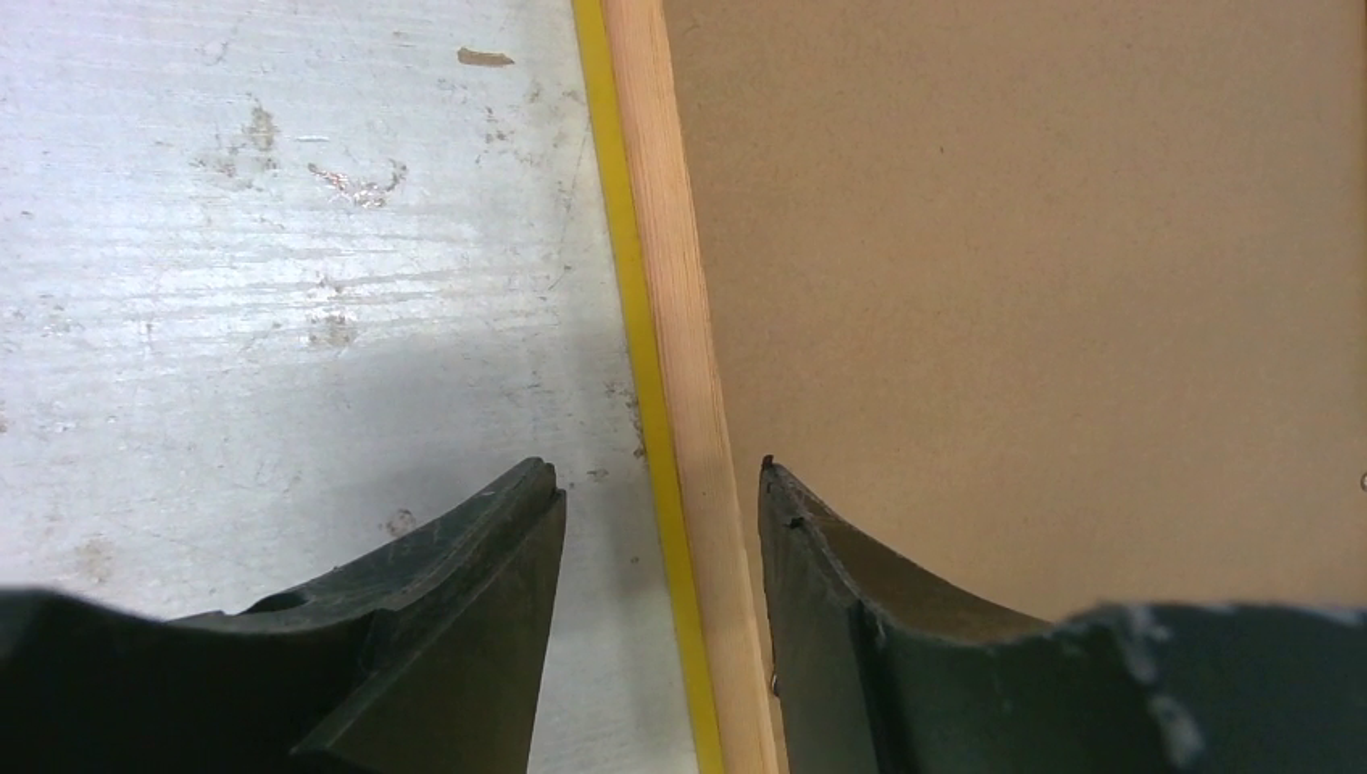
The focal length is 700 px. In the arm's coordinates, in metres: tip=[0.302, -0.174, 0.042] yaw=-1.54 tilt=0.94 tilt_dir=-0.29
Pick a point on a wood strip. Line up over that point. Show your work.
Wood strip: pixel (705, 444)
Where the gripper would land: (611, 460)
Offset right in the image: about 0.020 m
Offset up in the image: about 0.004 m
Image right, in the arm's axes = (cos(yaw), sin(yaw)) = (cos(-1.54), sin(-1.54)) = (0.031, -1.000)
Image up, in the arm's axes = (-sin(yaw), cos(yaw)) = (1.000, 0.031)
Move = offset right * image right + offset up * image up = 0.020 * (0.031, -1.000) + 0.004 * (1.000, 0.031) = (0.005, -0.020) m
New position = tip + move = (0.302, -0.174) + (0.005, -0.020) = (0.307, -0.194) m
Length of the move = sqrt(0.005^2 + (-0.020)^2) = 0.021 m
Lined up to begin with (within 0.02 m)? 0.021 >= 0.02, so no
